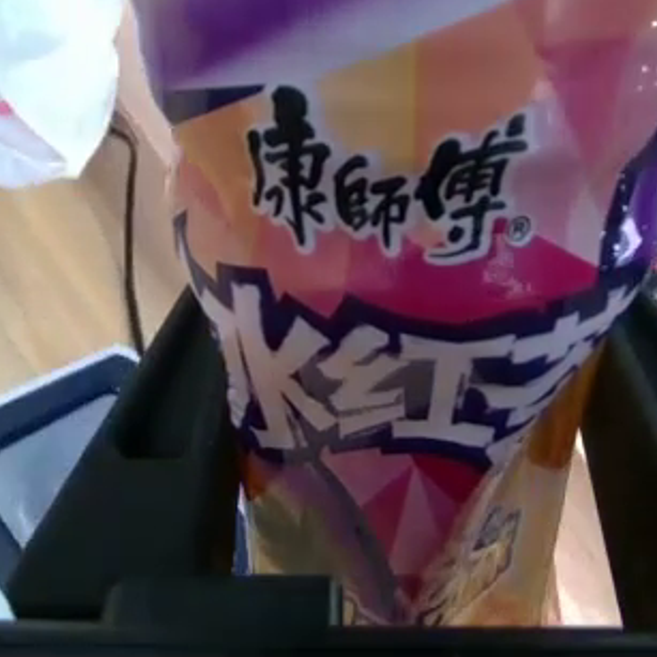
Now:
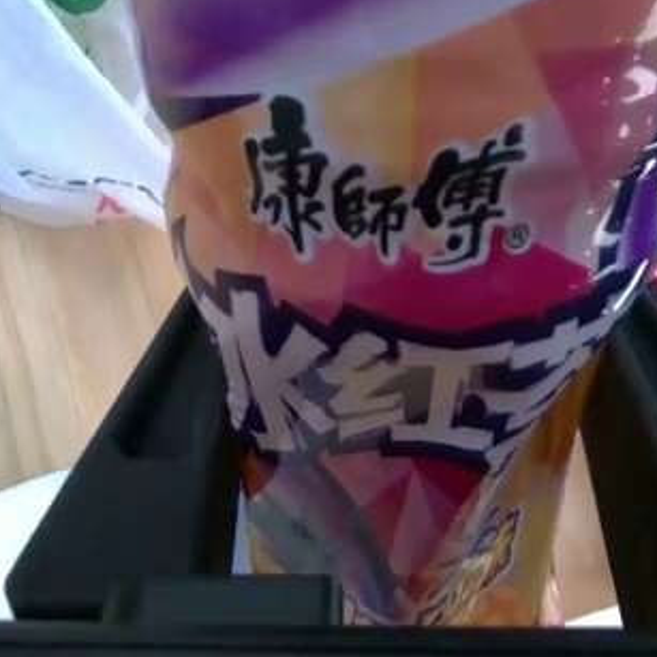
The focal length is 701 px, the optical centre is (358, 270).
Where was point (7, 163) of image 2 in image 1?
out of view
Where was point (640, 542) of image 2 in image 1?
on the gripper
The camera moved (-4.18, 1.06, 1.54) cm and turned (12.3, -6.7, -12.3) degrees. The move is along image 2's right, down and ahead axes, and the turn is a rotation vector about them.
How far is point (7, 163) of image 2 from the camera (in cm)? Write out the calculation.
In image 1: out of view, so can't triangulate
Estimated depth ≈ 22.7 cm
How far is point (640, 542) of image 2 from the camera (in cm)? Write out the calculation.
In image 1: it moves with the camera, so can't triangulate
Estimated depth ≈ 8.0 cm
